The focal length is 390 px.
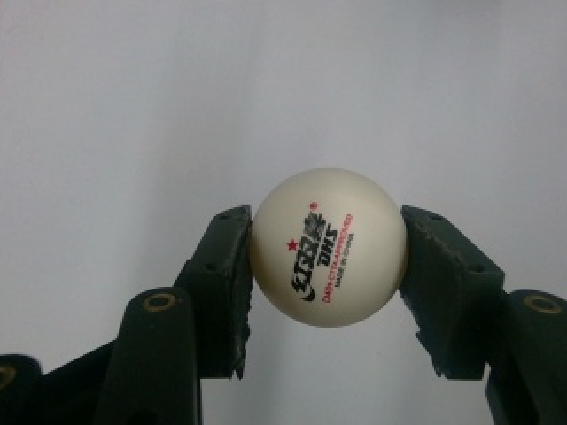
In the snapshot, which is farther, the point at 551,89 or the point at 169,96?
the point at 169,96

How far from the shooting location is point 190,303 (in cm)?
6.7

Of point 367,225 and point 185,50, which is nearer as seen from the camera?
point 367,225

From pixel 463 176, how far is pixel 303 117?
0.363 feet

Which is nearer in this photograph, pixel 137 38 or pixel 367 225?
pixel 367 225

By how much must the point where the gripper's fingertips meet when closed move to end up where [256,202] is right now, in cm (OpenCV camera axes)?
(-3.1, -1.4, 14.7)

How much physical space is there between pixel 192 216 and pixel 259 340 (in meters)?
0.094

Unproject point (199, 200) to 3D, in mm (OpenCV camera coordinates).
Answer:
(-58, -8, 268)

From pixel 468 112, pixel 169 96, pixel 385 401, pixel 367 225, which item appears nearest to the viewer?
pixel 367 225

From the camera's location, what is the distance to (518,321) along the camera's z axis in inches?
2.40

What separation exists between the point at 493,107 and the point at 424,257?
0.680 feet

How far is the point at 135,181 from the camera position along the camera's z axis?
0.918 feet

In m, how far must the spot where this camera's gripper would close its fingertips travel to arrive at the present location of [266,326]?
0.147

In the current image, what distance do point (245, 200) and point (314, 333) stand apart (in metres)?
0.097

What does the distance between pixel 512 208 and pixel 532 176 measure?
2.3 cm

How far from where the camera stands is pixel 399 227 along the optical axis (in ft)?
0.268

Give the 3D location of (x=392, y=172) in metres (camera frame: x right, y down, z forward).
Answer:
(0.070, -0.026, 0.247)

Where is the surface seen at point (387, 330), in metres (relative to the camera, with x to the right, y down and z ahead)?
(0.063, 0.071, 0.230)

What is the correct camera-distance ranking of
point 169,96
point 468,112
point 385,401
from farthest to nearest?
point 169,96 > point 468,112 > point 385,401

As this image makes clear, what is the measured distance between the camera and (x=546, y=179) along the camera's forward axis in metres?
0.228

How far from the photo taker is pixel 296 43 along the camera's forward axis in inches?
10.91

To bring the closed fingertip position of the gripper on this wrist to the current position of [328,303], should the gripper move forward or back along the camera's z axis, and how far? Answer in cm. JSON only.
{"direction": "back", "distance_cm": 3.9}

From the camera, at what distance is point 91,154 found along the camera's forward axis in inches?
11.46

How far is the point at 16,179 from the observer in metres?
0.299

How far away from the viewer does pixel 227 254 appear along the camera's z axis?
0.075 metres

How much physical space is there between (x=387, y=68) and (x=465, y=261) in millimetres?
223

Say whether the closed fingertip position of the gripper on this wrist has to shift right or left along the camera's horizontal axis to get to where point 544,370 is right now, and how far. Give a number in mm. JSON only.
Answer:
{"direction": "right", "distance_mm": 23}
